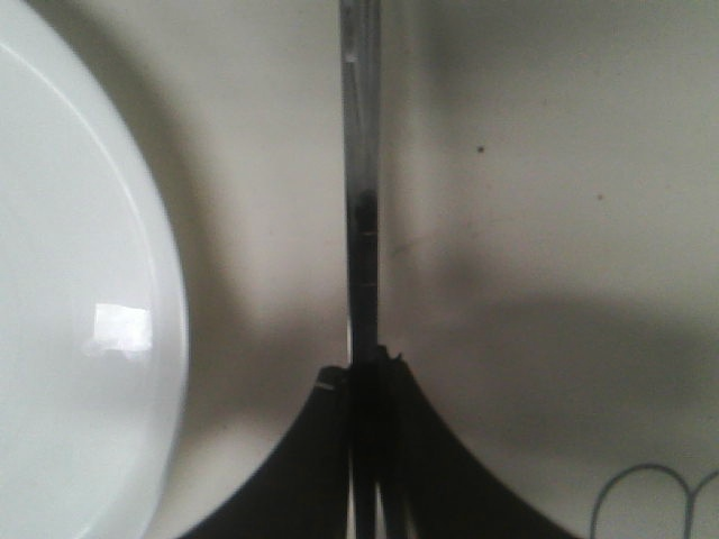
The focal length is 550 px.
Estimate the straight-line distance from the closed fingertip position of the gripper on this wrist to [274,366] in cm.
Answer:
3.4

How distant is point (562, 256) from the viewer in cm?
13.7

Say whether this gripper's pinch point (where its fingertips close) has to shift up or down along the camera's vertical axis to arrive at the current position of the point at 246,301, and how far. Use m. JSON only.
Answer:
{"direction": "up", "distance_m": 0.021}

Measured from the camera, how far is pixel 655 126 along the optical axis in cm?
13.3

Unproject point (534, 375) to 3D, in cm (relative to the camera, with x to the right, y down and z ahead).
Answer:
(4.4, 3.0, 13.9)

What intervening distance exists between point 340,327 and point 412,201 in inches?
1.42

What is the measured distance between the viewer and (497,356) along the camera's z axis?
139mm

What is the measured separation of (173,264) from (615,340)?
4.27 inches

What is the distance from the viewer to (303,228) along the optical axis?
0.449ft

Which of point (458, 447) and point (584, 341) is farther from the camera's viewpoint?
point (584, 341)

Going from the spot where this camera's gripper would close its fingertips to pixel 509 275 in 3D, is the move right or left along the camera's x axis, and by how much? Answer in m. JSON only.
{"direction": "right", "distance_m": 0.035}

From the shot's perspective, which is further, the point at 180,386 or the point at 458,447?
the point at 180,386

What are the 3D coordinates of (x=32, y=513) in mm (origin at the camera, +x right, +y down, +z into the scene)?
(-82, 65, 141)

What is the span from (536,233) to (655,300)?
3.4 centimetres

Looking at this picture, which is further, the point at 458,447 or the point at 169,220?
the point at 169,220

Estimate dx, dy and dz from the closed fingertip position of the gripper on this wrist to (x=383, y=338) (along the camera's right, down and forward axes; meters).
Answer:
(0.004, -0.011, 0.023)

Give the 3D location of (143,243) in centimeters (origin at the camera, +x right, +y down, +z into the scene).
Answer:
(-4.9, -0.3, 12.7)

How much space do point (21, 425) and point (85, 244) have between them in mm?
50

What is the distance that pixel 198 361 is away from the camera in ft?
0.462

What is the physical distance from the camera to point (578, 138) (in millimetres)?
134

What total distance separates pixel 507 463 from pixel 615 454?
2.7 centimetres

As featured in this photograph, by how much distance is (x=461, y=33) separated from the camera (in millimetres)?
132

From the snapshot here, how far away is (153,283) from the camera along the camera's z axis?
128mm

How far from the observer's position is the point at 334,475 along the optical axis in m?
0.076
